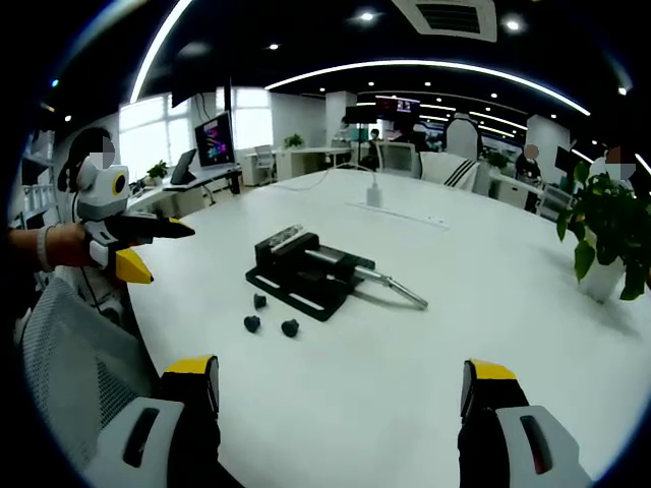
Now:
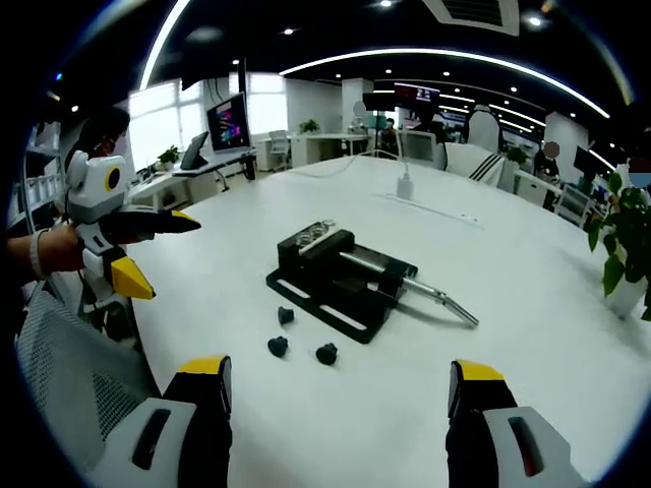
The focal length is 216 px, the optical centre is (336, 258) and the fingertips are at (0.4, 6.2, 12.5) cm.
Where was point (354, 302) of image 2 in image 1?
[315, 289]
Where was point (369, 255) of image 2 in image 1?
[332, 253]
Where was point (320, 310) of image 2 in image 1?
[288, 297]
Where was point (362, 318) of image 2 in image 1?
[321, 301]
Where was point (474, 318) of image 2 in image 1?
[423, 300]
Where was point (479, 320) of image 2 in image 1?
[428, 302]
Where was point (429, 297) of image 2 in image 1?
[378, 282]
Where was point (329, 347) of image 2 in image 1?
[291, 322]
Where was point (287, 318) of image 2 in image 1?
[260, 303]
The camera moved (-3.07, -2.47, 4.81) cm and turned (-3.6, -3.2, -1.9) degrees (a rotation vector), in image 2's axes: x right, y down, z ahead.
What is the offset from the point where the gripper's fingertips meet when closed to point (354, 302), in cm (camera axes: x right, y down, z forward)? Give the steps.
Same point in image 1: (315, 289)
Lens distortion: small
Corrected for the turn = (315, 289) rotated by (3.6, 3.2, 1.9) degrees = (326, 275)
Parallax in x = 326 − 354 = -28 px
Pixels from centre = 326 − 336 = -10 px
Depth = (focal length × move right − pixels from centre × move ahead) ÷ parallax = (216 × (-3.07) − (-10) × 4.81) ÷ (-28) = (-663.12 − (-48.1)) ÷ (-28) = -615.02 ÷ (-28) = 22.0 cm
Right of the camera = (x − centre x) × depth ÷ focal length = (354 − 336) × 22.0 ÷ 216 = 1.8 cm
Down from the camera = (y − centre y) × depth ÷ focal length = (302 − 258) × 22.0 ÷ 216 = 4.5 cm
Offset = (right, down, depth) − fingertips = (1.8, 4.5, 22.0) − (0.4, 6.2, 12.5) = (1.4, -1.7, 9.5) cm
Would closing now pinch that exact spot? no
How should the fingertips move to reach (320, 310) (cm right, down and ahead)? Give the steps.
Same point in image 1: (288, 297)
Lens distortion: small
Corrected for the turn = (288, 297) rotated by (3.6, 3.2, 1.9) degrees = (300, 281)
Parallax in y = 281 − 310 = -29 px
Pixels from centre = 281 − 258 = 23 px
Depth = (focal length × move down − pixels from centre × move ahead) ÷ parallax = (216 × (-2.47) − 23 × 4.81) ÷ (-29) = (-533.52 − 110.63) ÷ (-29) = -644.15 ÷ (-29) = 22.2 cm
Right of the camera = (x − centre x) × depth ÷ focal length = (320 − 336) × 22.2 ÷ 216 = -1.6 cm
Down from the camera = (y − centre y) × depth ÷ focal length = (310 − 258) × 22.2 ÷ 216 = 5.3 cm
Offset = (right, down, depth) − fingertips = (-1.6, 5.3, 22.2) − (0.4, 6.2, 12.5) = (-2.0, -0.9, 9.7) cm
Would closing now pinch that exact spot? no
